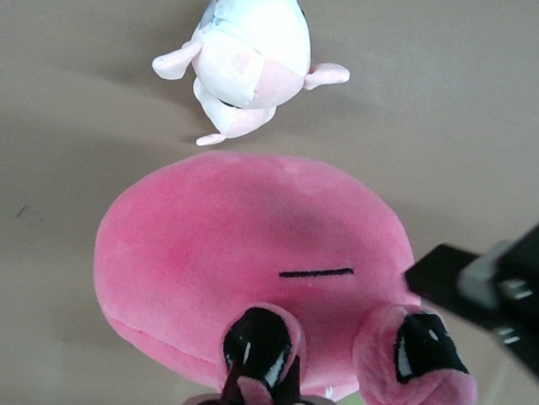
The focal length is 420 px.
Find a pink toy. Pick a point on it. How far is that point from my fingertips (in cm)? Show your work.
Where the fingertips would meet: pixel (265, 394), depth ≈ 16.4 cm
Pink toy: pixel (268, 260), depth ≈ 18.3 cm
Forward = object depth − fingertip depth = 18.3 − 16.4 = 1.9 cm
Right of the fingertips ≈ 0.0 cm
Down from the fingertips ≈ -5.2 cm
Distance = √(forward² + right² + down²) = √(1.9² + 0.0² + (-5.2)²) = 5.5 cm
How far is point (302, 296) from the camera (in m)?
0.179
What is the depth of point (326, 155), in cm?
54.1
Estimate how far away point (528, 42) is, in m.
0.552
